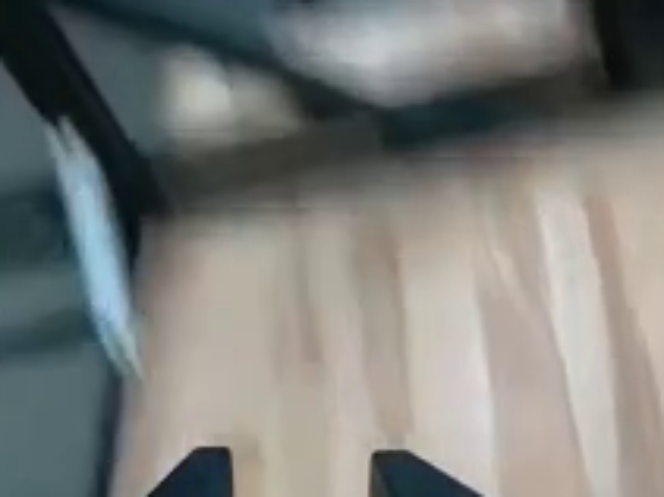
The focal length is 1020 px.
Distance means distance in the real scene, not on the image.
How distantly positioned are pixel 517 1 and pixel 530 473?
38.8 cm

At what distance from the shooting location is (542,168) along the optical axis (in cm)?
67.8

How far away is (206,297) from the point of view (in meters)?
0.696

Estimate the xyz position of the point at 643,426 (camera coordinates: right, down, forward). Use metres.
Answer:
(0.160, 0.093, 0.544)

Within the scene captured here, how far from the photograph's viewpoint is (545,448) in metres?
0.552

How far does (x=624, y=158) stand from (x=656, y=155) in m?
0.018

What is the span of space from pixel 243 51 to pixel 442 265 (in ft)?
0.596

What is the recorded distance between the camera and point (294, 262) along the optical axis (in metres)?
0.692

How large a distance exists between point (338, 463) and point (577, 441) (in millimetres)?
131

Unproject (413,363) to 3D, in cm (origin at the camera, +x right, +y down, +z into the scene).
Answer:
(4.7, 6.8, 61.1)

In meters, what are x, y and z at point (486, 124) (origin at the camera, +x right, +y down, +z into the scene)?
(0.099, -0.081, 0.694)

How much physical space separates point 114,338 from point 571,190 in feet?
1.027

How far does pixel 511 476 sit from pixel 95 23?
357mm

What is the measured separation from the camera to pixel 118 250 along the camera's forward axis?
697mm

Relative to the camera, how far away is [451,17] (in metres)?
0.803

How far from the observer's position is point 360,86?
0.683 metres

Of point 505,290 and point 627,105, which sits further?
point 627,105

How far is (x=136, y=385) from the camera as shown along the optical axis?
0.663 m

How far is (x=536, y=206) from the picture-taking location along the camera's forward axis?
661mm
